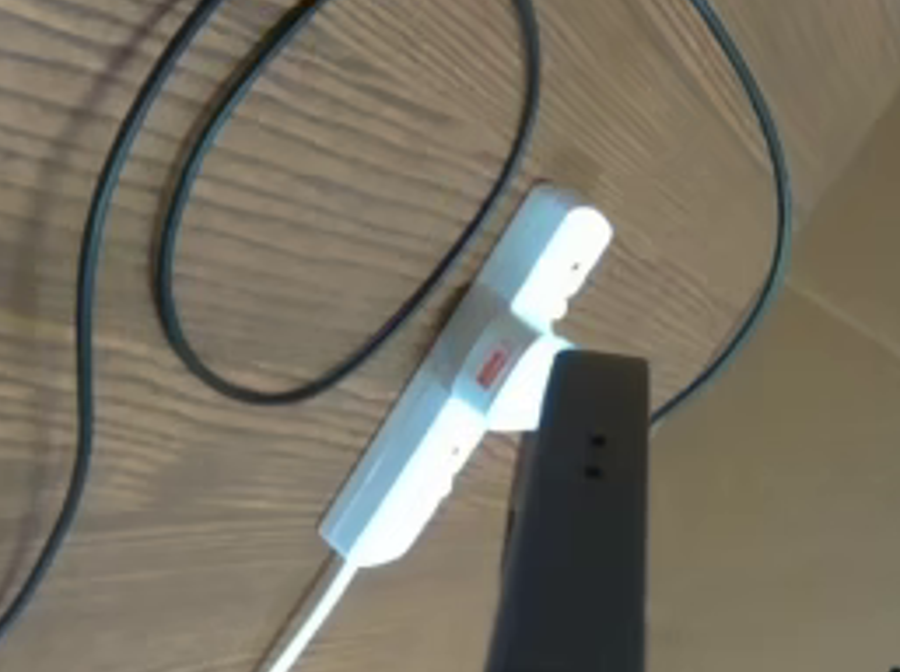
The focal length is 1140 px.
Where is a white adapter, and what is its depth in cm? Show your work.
Position in the image: (478, 379)
Edge pixels: (368, 566), (593, 211)
Apparent size = sqrt((593 - 368)**2 + (566 - 211)**2) = 420 px
Actual size ~ 20.7 cm
Distance = focal length * actual size / apparent size = 1140 * 20.7 / 420 = 56.2 cm
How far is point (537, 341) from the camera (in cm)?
50.3
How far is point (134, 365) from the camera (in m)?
0.392
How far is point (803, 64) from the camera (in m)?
0.679
